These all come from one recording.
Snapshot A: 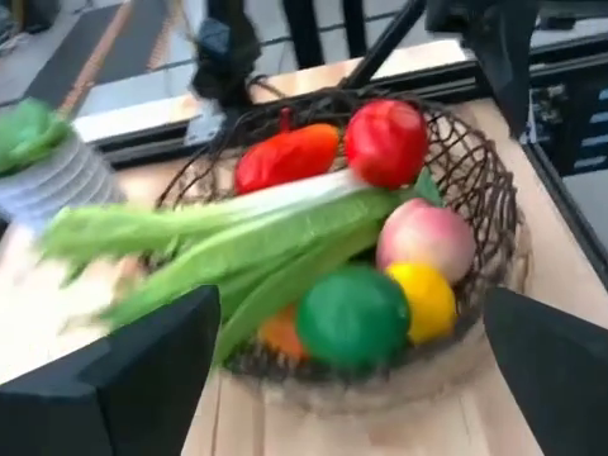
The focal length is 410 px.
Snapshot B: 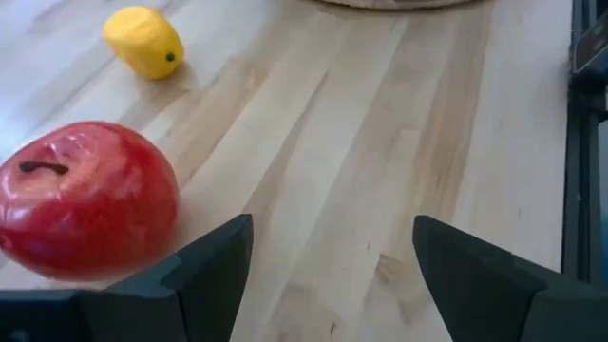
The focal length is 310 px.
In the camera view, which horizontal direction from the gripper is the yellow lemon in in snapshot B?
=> left
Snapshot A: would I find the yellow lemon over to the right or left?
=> right
